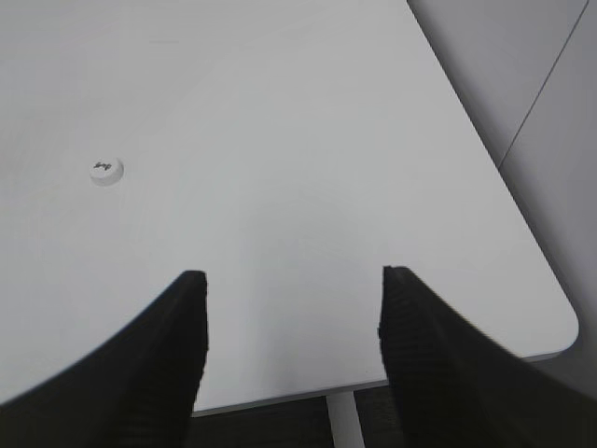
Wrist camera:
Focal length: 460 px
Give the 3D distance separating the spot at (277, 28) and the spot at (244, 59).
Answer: approximately 0.074 m
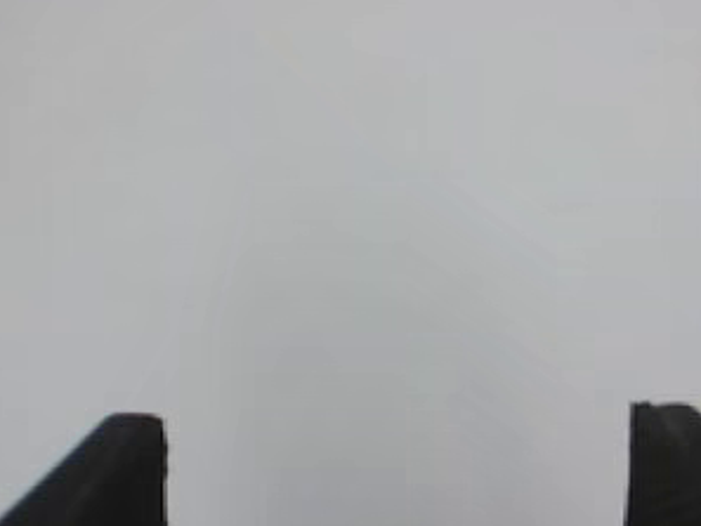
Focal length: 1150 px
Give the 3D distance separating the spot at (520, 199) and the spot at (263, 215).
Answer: approximately 0.096 m
